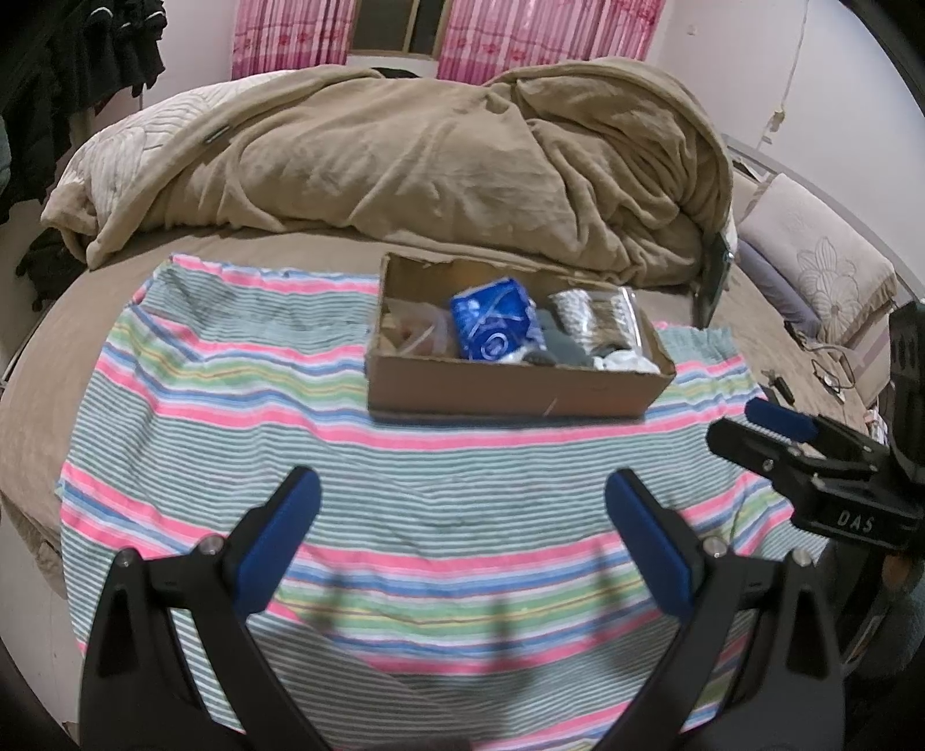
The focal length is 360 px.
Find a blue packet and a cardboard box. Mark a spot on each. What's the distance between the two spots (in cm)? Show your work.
Blue packet: pixel (495, 323), depth ≈ 25.6 cm
Cardboard box: pixel (509, 395), depth ≈ 26.2 cm
Offset in the image plane ≈ 5.4 cm
Depth offset = 26.2 - 25.6 = 0.6 cm
Total distance = sqrt(offset in the image plane^2 + depth offset^2) = sqrt(5.4^2 + 0.6^2) = 5.4 cm
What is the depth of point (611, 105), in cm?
40.1
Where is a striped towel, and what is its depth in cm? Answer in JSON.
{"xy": [243, 392], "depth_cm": 24.8}
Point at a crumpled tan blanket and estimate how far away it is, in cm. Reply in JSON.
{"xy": [434, 155], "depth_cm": 42.2}
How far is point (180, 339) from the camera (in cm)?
25.9
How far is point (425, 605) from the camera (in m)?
0.194
